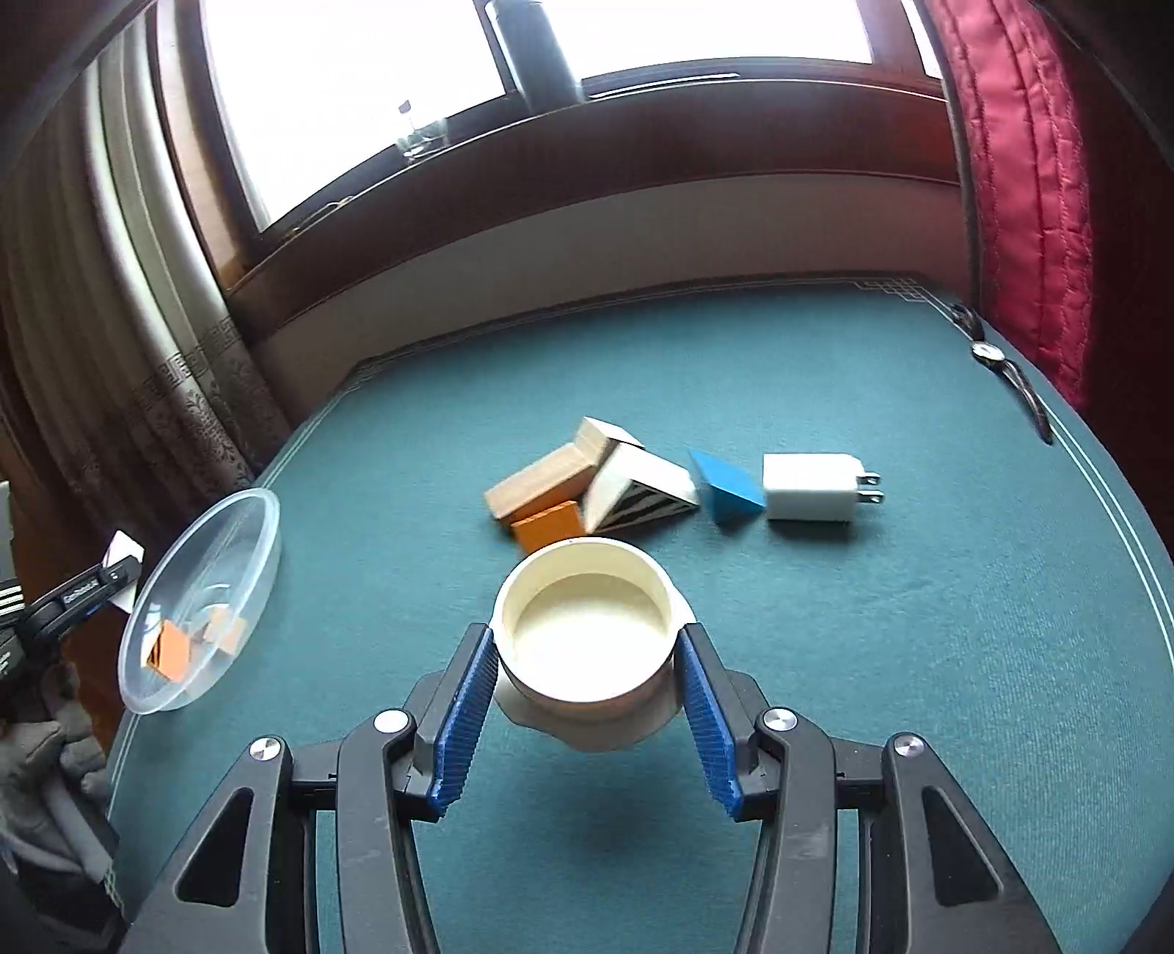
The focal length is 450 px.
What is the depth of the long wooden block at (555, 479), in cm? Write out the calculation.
Real span ~ 6.0 cm
Edge pixels: (493, 515), (590, 459)
Apparent span = sqrt((590 - 493)**2 + (515 - 459)**2) = 112 px
Distance from the camera = focal length * real span / apparent span = 450 * 6.0 / 112 = 24.1 cm
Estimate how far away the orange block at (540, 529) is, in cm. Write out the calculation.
Real span ~ 3.1 cm
Edge pixels: (515, 538), (580, 516)
Apparent span = sqrt((580 - 515)**2 + (538 - 516)**2) = 69 px
Distance from the camera = focal length * real span / apparent span = 450 * 3.1 / 69 = 20.2 cm
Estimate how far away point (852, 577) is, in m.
0.168
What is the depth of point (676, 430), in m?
0.273
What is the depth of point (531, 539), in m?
0.203
